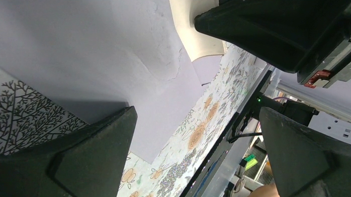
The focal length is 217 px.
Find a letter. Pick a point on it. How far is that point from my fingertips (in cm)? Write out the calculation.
Where the fingertips would meet: at (194, 110), depth ≈ 14.9 cm
Letter: at (192, 6), depth ≈ 15.2 cm
Ahead = object depth - fingertip depth = 15.2 - 14.9 = 0.3 cm
Right of the fingertips ≈ -0.2 cm
Down from the fingertips ≈ -7.3 cm
Total distance = √(ahead² + right² + down²) = √(0.3² + (-0.2)² + (-7.3)²) = 7.3 cm
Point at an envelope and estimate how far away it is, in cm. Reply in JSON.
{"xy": [84, 36], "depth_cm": 10.0}
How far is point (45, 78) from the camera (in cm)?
9.3
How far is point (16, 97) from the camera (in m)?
0.087
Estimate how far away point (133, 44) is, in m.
0.129
